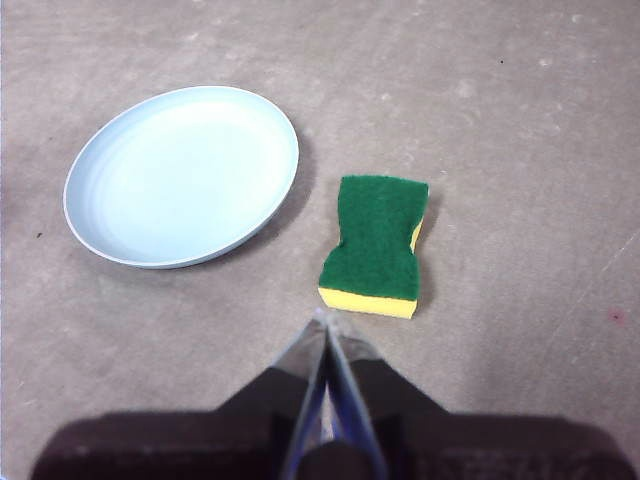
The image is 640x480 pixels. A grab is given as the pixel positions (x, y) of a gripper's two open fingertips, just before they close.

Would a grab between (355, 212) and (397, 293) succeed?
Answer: No

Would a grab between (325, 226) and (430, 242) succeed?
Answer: Yes

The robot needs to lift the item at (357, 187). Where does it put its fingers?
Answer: [[324, 244], [428, 256]]

